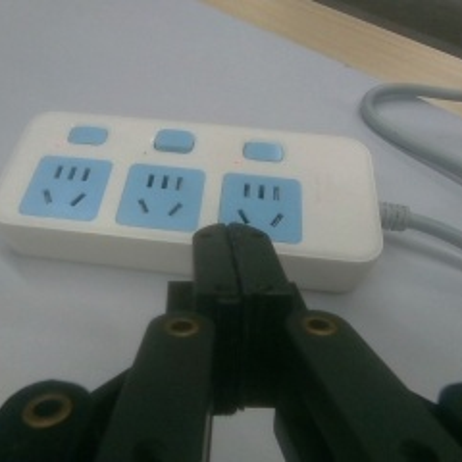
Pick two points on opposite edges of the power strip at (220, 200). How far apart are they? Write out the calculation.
True size ≈ 16.5 cm
Opposite edges: (1, 176), (378, 219)
Apparent size = sqrt((378 - 1)^2 + (219 - 176)^2) = 379 px
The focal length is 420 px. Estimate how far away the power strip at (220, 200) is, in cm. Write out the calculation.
Distance from the camera = focal length * true size / apparent size = 420 * 16.5 / 379 = 18.3 cm
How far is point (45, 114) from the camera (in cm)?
21.1
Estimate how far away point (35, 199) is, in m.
0.18
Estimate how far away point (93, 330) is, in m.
0.18
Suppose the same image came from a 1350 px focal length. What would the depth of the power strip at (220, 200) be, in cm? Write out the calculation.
Distance from the camera = focal length * true size / apparent size = 1350 * 16.5 / 379 = 58.8 cm
